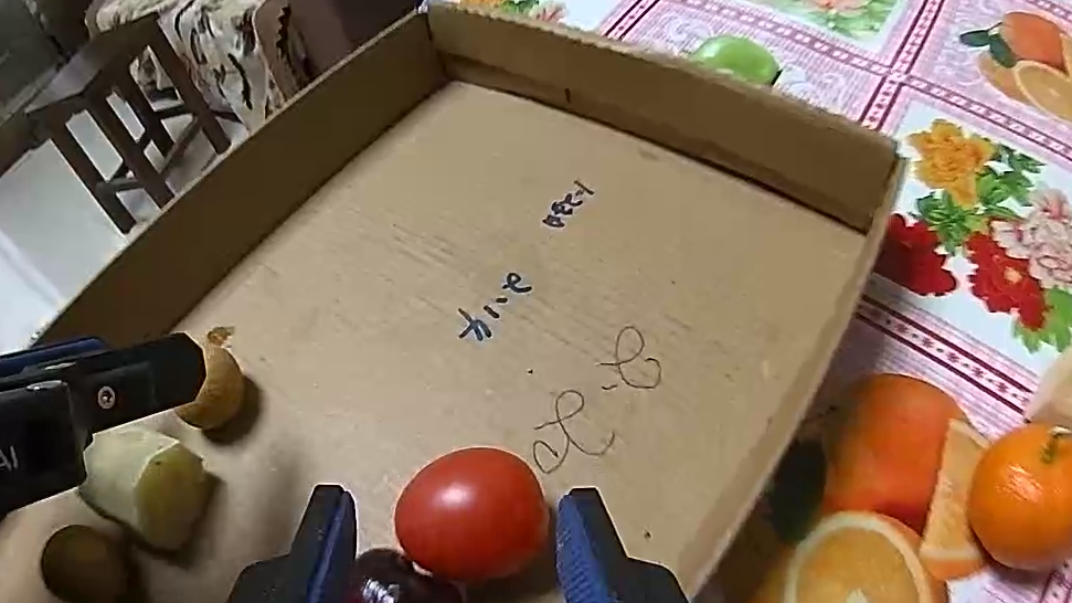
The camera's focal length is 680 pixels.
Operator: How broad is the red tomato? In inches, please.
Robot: 1.4 inches.
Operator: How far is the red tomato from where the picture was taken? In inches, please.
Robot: 5.7 inches.
